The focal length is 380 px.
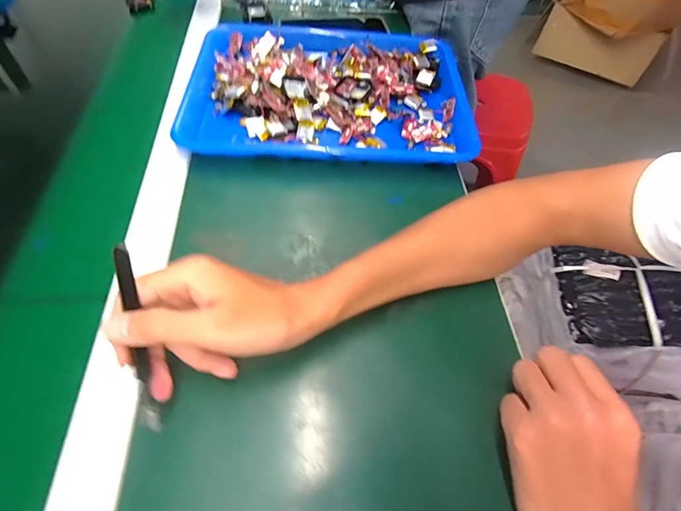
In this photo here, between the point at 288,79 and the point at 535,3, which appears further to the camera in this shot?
the point at 535,3

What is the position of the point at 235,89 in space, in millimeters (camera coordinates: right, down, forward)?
(-119, -189, 433)

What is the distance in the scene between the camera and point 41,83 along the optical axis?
6.158 ft

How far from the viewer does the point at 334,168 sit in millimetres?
417

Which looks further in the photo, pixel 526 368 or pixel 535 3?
pixel 535 3

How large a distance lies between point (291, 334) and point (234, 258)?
0.416 feet

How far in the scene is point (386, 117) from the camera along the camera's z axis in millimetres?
458

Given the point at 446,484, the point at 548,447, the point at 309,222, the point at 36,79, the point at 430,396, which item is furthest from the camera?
the point at 36,79

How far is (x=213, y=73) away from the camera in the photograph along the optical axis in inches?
18.75

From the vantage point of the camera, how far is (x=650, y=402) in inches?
29.86

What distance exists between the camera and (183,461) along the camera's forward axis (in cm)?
26.8

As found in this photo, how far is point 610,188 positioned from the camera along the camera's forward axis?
0.970ft

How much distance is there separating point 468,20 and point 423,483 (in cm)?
60.6

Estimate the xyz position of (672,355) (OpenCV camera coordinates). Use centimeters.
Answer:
(54.1, 16.4, 62.2)

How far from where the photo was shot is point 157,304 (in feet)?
0.826

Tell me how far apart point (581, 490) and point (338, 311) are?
0.180 meters

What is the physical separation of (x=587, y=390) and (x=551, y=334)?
51.8 cm

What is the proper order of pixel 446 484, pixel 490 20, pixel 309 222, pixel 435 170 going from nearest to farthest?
pixel 446 484 < pixel 309 222 < pixel 435 170 < pixel 490 20

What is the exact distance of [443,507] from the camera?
25.5cm

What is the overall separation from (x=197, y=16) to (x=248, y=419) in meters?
0.612

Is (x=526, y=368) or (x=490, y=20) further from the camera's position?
(x=490, y=20)

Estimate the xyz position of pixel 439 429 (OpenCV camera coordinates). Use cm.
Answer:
(7.3, 12.9, 28.2)

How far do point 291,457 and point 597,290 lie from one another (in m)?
0.642
